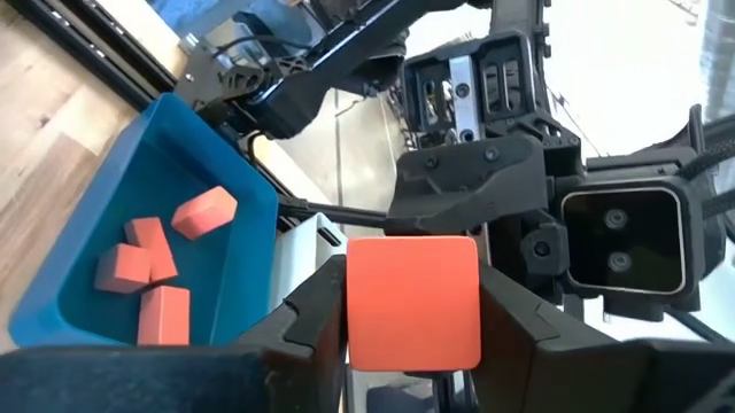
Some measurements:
If the orange block at pixel column 411, row 273 were pushed toward the right edge of the photo, would it get horizontally farther from the orange cube at pixel column 123, row 265?
yes
After a 180-degree roll of the camera about its lens axis, is the orange cube at pixel column 123, row 265 pictured to the right or left of the orange block at pixel column 411, row 273?
right
If the image were flipped top to bottom before planning, on which side, left or right, would the blue bin at pixel column 172, row 160 appear?
left
Leaving out the nearer of the orange cube at pixel column 123, row 265 and the orange block at pixel column 411, row 273 to the camera, is the orange block at pixel column 411, row 273 the one left?
no
